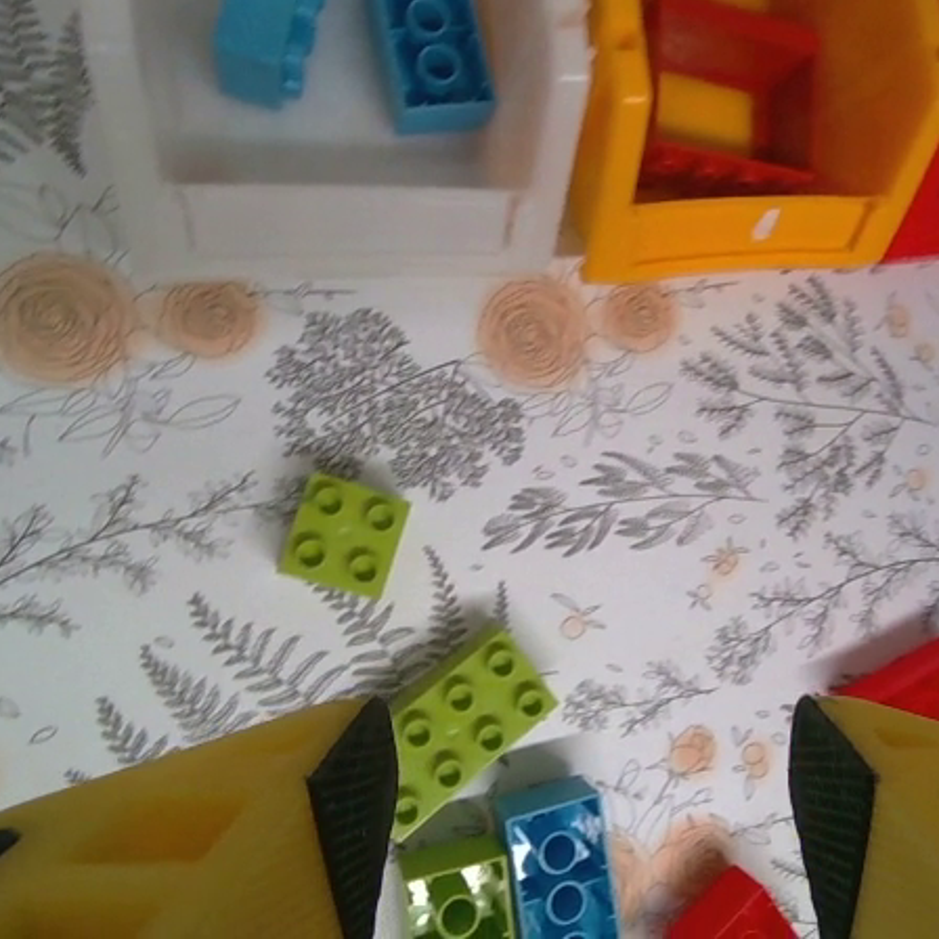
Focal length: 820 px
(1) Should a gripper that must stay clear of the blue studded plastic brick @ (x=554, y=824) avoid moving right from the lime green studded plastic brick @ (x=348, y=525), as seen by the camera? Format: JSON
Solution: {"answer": "yes"}
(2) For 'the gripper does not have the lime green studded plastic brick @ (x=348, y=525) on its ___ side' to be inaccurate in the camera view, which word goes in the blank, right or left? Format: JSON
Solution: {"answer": "left"}
